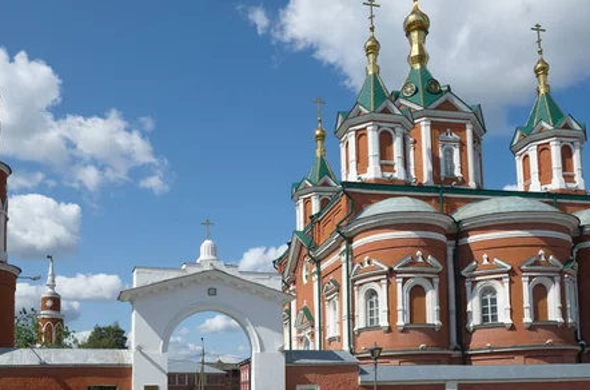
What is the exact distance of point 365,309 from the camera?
99.7 feet

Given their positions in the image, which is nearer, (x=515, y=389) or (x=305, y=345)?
(x=515, y=389)

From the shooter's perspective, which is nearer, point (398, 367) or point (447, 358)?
point (398, 367)

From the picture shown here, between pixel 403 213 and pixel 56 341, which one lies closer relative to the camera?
pixel 403 213

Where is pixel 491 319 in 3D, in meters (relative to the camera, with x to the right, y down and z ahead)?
(7.49, 4.75, 30.25)

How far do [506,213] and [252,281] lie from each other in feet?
38.3

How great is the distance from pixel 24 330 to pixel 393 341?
32190 millimetres

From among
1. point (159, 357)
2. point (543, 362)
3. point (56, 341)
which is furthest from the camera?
point (56, 341)

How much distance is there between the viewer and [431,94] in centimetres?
3855

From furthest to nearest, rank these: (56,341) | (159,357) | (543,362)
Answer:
(56,341) → (543,362) → (159,357)

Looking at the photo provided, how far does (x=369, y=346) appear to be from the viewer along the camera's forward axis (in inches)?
1175

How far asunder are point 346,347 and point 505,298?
6.55 metres

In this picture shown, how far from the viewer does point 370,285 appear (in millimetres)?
30102

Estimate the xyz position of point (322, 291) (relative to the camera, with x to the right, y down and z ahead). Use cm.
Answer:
(127, 451, 3691)

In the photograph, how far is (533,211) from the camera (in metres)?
30.4

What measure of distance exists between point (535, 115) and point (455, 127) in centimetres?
429

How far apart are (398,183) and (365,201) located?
2.26 meters

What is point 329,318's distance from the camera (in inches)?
1400

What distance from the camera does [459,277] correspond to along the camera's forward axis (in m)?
31.2

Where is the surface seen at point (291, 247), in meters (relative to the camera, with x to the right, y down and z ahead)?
(-0.18, 2.90, 43.58)

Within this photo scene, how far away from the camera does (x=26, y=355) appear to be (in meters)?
21.9

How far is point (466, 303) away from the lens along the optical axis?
30812 millimetres

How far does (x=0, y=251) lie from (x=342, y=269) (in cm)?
1431
